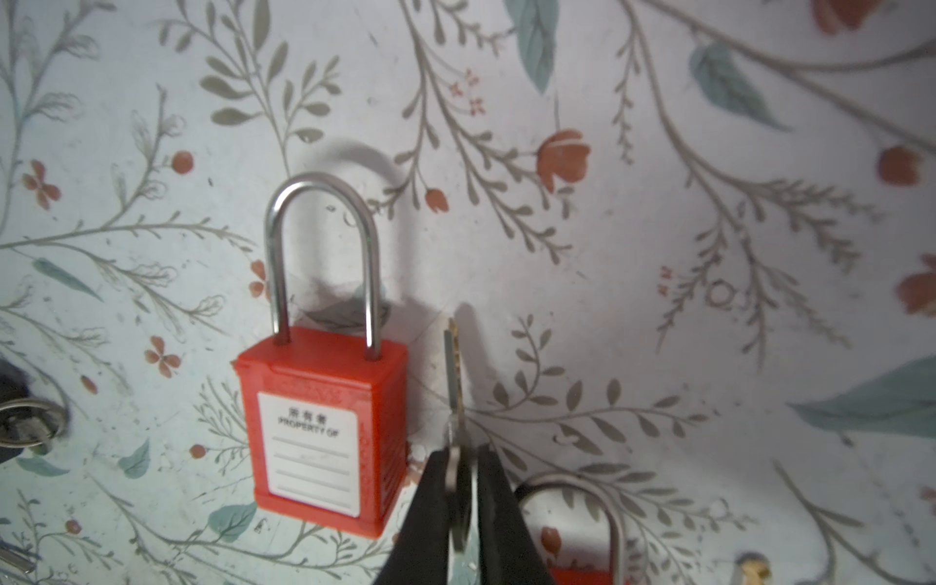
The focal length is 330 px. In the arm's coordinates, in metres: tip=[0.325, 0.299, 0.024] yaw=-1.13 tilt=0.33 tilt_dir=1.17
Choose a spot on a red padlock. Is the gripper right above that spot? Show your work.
Red padlock: at (324, 430)
Going straight down, the gripper lands at: (461, 470)
Error right in the image ≈ -0.031 m
Error up in the image ≈ 0.019 m
Image right, in the arm's axes = (cos(yaw), sin(yaw)) = (cos(-1.13), sin(-1.13)) = (0.427, -0.904)
Image up, in the arm's axes = (-sin(yaw), cos(yaw)) = (0.904, 0.427)
Move = error right × image right + error up × image up = -0.031 × (0.427, -0.904) + 0.019 × (0.904, 0.427) = (0.004, 0.036) m
Target = tip + move = (0.325, 0.299) + (0.004, 0.036) = (0.329, 0.335) m
Distance to move = √(0.004² + 0.036²) = 0.036 m
Lined up (within 0.02 m)? 0.036 ≥ 0.02, so no
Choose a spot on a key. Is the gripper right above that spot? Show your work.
Key: at (454, 374)
Going straight down, the gripper lands at: (461, 470)
Error right in the image ≈ -0.003 m
Error up in the image ≈ 0.027 m
Image right, in the arm's axes = (cos(yaw), sin(yaw)) = (cos(-1.13), sin(-1.13)) = (0.427, -0.904)
Image up, in the arm's axes = (-sin(yaw), cos(yaw)) = (0.904, 0.427)
Move = error right × image right + error up × image up = -0.003 × (0.427, -0.904) + 0.027 × (0.904, 0.427) = (0.023, 0.014) m
Target = tip + move = (0.325, 0.299) + (0.023, 0.014) = (0.348, 0.313) m
Distance to move = √(0.023² + 0.014²) = 0.027 m
Lined up (within 0.02 m)? 0.027 ≥ 0.02, so no
